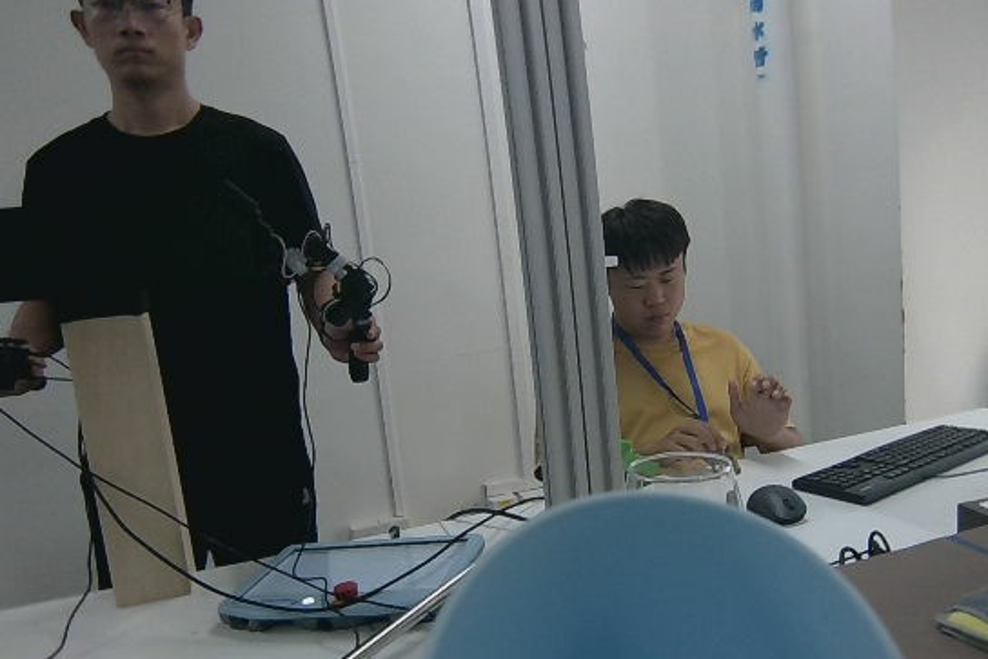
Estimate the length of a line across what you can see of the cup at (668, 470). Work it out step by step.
Real span ≈ 6.3 cm
Edges: (630, 464), (736, 482)
Span in the image = sqrt((736 - 630)^2 + (482 - 464)^2) = 108 px
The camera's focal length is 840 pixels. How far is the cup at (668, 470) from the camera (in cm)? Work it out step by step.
Depth = focal length * real span / span in the image = 840 * 6.3 / 108 = 49.0 cm
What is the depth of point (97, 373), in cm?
109.9
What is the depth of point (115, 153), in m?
1.293
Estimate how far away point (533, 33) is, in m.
0.598
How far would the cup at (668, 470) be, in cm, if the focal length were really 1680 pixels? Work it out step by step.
Depth = focal length * real span / span in the image = 1680 * 6.3 / 108 = 98.0 cm
